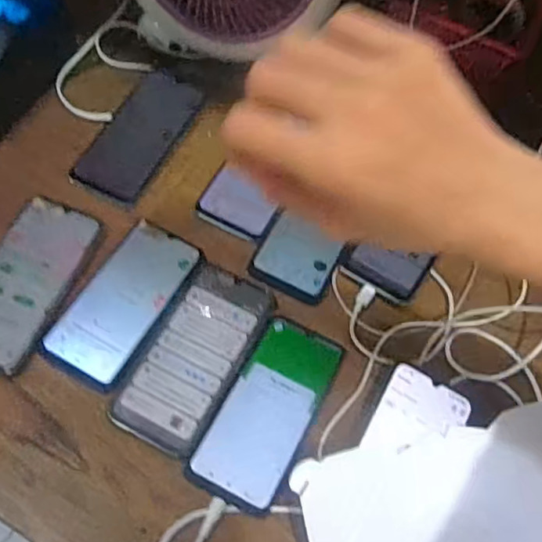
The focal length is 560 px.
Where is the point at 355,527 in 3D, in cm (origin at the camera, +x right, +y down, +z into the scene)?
(6.4, 19.5, 41.6)

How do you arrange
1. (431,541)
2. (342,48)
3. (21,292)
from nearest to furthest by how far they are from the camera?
(342,48), (431,541), (21,292)

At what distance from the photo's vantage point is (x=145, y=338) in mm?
491

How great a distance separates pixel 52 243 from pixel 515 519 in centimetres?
46.3

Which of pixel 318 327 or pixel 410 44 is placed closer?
pixel 410 44

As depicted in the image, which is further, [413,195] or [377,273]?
[377,273]

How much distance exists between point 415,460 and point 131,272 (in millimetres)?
296

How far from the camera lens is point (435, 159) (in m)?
0.226

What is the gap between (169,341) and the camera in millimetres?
490

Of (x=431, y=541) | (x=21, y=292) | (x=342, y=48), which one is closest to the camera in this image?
(x=342, y=48)

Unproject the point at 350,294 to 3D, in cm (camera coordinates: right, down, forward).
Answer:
(7.4, 2.3, 53.2)

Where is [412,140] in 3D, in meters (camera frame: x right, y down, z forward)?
(0.053, -0.049, 0.221)

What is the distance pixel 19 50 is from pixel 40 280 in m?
0.244

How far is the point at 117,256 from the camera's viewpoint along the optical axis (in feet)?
1.719

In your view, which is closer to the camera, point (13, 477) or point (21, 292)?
point (13, 477)

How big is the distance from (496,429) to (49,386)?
14.65 inches

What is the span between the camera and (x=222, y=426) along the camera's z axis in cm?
45.8

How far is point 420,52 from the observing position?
0.761 ft

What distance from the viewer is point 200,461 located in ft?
1.446

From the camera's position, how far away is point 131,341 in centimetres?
48.7

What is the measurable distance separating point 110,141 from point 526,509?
1.697ft

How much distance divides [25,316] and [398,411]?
0.331 m

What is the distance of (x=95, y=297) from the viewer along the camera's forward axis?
0.504 metres
